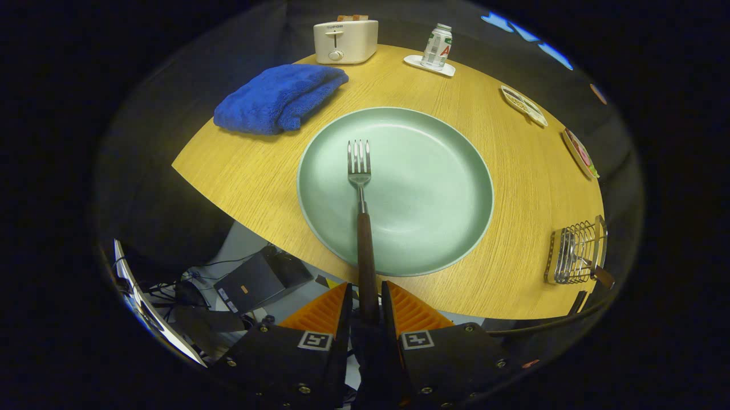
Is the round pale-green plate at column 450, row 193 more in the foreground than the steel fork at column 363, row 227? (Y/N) N
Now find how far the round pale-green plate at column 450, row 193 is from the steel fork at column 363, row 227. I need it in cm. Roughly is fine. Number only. 10
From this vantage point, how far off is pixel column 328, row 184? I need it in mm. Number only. 170
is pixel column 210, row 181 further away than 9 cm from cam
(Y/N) Y
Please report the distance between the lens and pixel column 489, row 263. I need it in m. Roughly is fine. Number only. 0.16
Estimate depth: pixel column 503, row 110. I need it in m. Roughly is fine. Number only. 0.26
